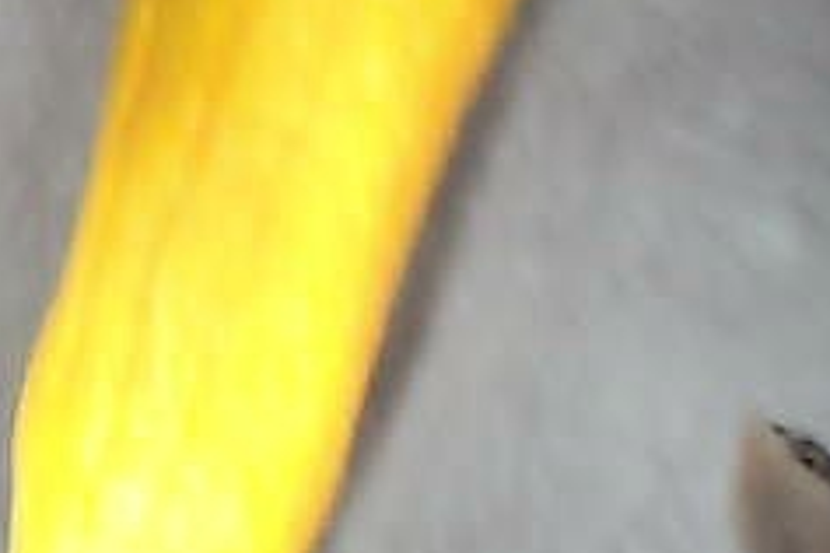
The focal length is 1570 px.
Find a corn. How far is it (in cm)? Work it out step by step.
Position in the image: (267, 197)
Edges: (88, 162), (421, 242)
Size in the image = √((421 − 88)² + (242 − 162)²) = 342 px
Real size ≈ 3.9 cm
Depth = focal length × real size ÷ size in the image = 1570 × 3.9 ÷ 342 = 17.9 cm
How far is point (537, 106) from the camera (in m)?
0.199
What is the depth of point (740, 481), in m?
0.136
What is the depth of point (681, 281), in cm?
19.8
